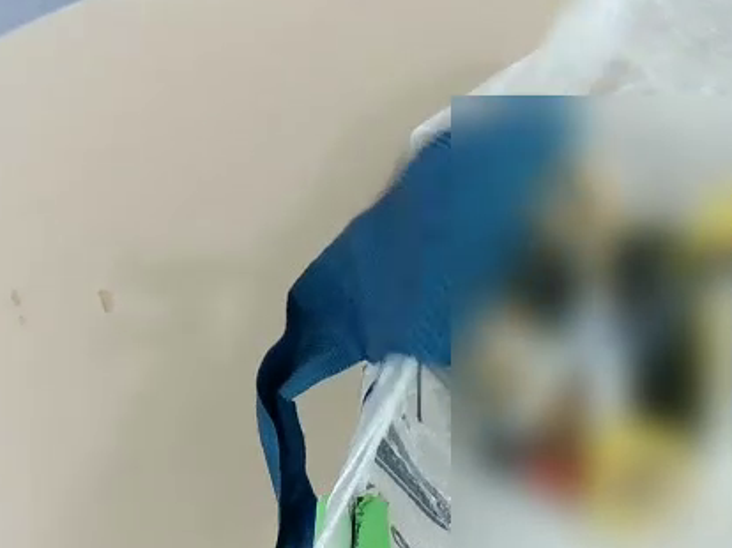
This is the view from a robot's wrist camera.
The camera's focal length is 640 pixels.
How far does pixel (400, 94) lie from the point of view of this shot, in centimeters? -> 37.8 cm, roughly.
What's the camera depth reading for pixel (395, 45), in centimeters? -> It's about 37.9 cm away.
From the camera, how far is pixel (179, 39), in centimeters? -> 37.6 cm or so.
What's the z-distance of pixel (260, 350) from the camera, in centimeters? -> Estimated at 36.6 cm.
